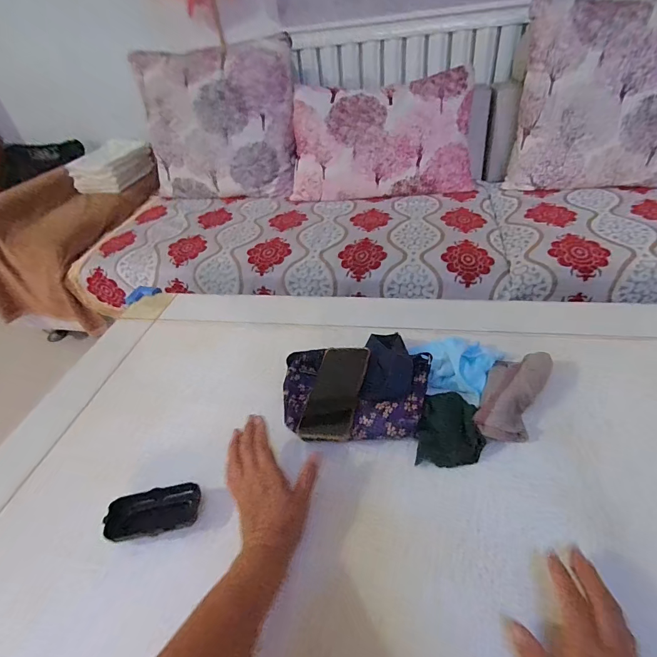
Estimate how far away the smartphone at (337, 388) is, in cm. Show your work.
Opposite edges: (345, 348), (321, 440)
Physical size parallel to the image plane ≈ 14.5 cm
Apparent size = √((345 − 321)² + (440 − 348)²) = 95 px
Focal length ≈ 370 px
Distance from the camera = focal length × physical size / apparent size = 370 × 14.5 / 95 = 56.5 cm
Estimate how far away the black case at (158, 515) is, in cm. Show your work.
Opposite edges: (102, 520), (201, 504)
Physical size parallel to the image plane ≈ 12.2 cm
Apparent size = √((201 − 102)² + (520 − 504)²) = 100 px
Distance from the camera = focal length × physical size / apparent size = 370 × 12.2 / 100 = 45.1 cm
